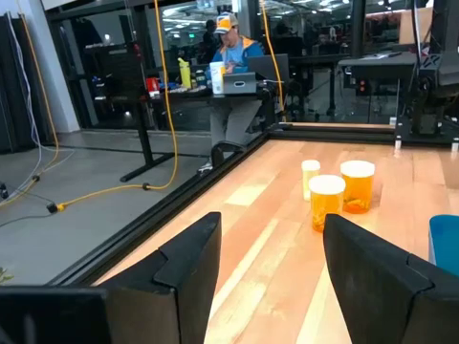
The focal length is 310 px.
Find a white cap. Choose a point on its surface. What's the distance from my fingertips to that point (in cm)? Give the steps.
Where the fingertips would meet: pixel (275, 229), depth ~ 11.0 cm
White cap: pixel (357, 168), depth ~ 42.8 cm
Forward = object depth - fingertip depth = 42.8 - 11.0 = 31.8 cm
Right of the fingertips ~ 14.3 cm
Down from the fingertips ~ -2.8 cm
Distance = sqrt(forward**2 + right**2 + down**2) = sqrt(31.8**2 + 14.3**2 + (-2.8)**2) = 35.0 cm
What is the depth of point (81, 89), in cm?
431.1
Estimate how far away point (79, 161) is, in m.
3.62
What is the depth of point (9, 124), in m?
3.79
